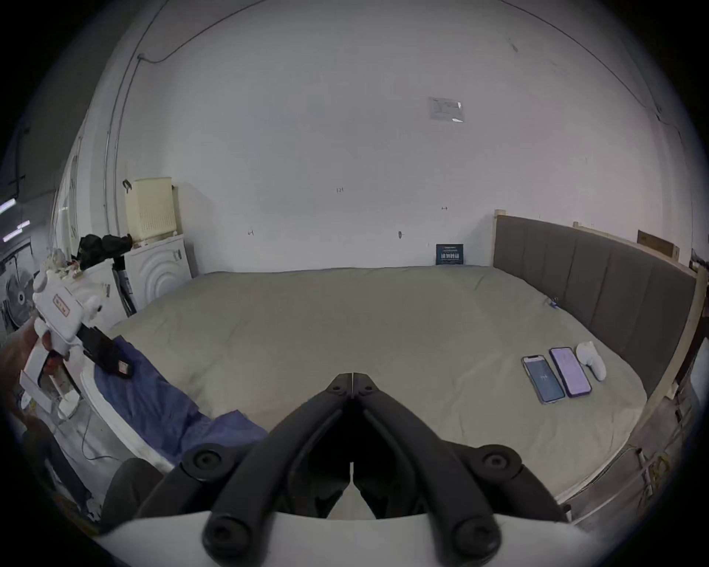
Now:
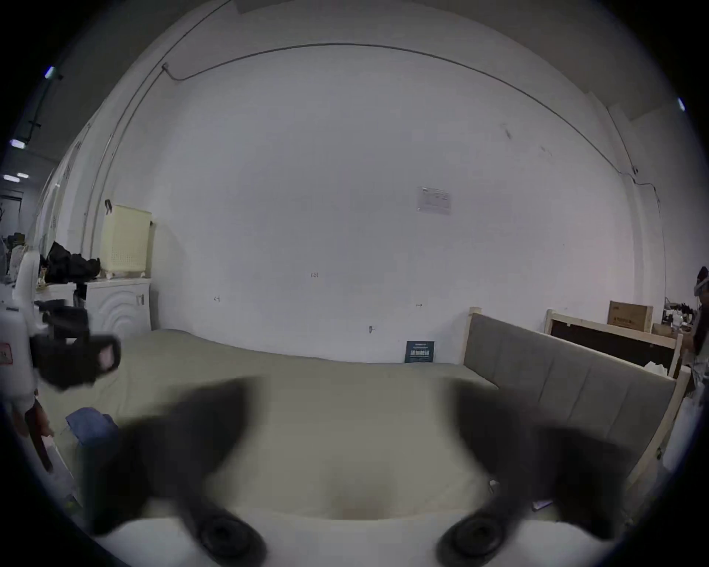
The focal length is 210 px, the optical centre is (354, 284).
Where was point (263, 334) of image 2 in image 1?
[299, 255]
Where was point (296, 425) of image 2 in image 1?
[337, 315]
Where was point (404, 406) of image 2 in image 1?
[437, 295]
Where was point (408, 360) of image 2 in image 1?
[439, 262]
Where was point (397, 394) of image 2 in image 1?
[430, 287]
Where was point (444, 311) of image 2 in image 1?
[468, 214]
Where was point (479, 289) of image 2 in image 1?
[502, 193]
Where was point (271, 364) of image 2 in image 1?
[309, 277]
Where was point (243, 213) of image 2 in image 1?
[261, 150]
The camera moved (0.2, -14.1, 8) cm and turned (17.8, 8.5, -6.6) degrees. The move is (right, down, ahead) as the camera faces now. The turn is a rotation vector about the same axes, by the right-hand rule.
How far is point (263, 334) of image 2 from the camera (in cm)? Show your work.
Same point in image 1: (299, 255)
Lens distortion: too large to triangulate
Estimated depth ≈ 116.5 cm
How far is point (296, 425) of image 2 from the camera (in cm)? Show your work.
Same point in image 1: (337, 315)
Lens distortion: too large to triangulate
Estimated depth ≈ 54.0 cm
